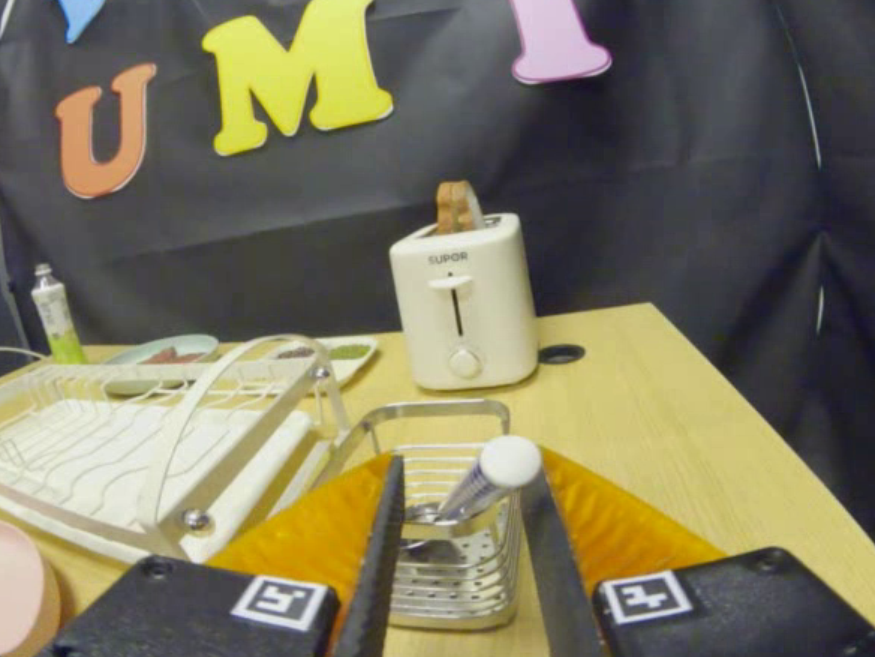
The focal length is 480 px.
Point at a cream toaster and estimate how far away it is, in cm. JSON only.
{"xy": [463, 302], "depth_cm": 41.5}
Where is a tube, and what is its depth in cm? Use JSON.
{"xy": [56, 312], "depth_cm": 55.6}
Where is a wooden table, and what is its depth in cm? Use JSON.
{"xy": [674, 437], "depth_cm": 29.4}
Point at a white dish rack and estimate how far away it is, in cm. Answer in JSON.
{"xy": [119, 444], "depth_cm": 33.6}
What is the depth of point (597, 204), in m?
0.73
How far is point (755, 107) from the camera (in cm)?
65.1
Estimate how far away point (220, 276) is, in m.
0.79
